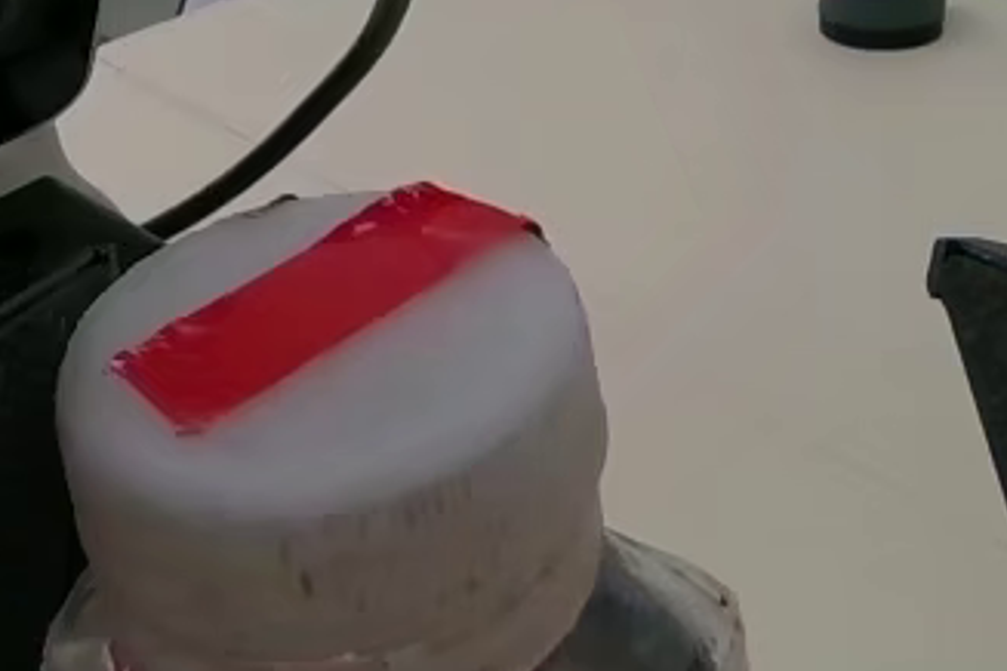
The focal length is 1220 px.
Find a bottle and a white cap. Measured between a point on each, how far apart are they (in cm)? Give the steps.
Bottle: pixel (364, 638), depth ~ 7.9 cm
White cap: pixel (355, 555), depth ~ 7.6 cm
Offset in the image plane ~ 0.6 cm
Depth offset = 7.9 - 7.6 = 0.3 cm
Total distance = sqrt(offset in the image plane**2 + depth offset**2) = sqrt(0.6**2 + 0.3**2) = 0.7 cm
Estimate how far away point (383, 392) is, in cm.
8.2
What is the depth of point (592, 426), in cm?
8.7
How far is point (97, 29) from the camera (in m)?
0.134
